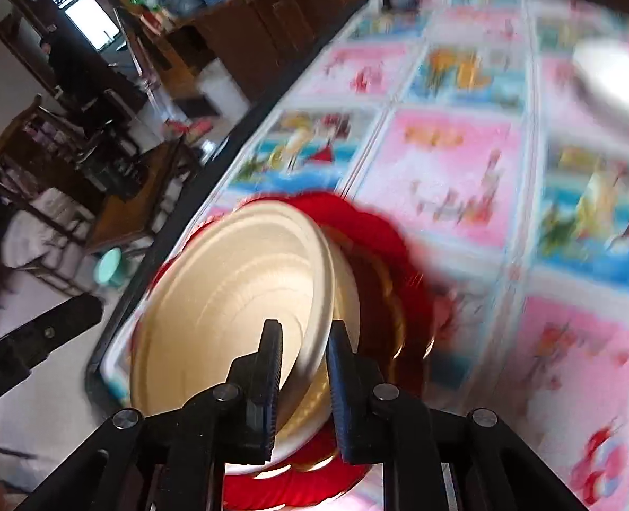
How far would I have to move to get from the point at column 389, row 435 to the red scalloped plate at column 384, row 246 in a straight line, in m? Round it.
0.12
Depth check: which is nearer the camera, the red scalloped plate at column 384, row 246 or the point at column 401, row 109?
red scalloped plate at column 384, row 246
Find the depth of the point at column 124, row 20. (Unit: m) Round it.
1.41
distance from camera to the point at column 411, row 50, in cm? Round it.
35
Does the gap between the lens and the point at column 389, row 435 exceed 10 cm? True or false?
false
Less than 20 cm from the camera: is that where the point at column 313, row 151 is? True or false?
false
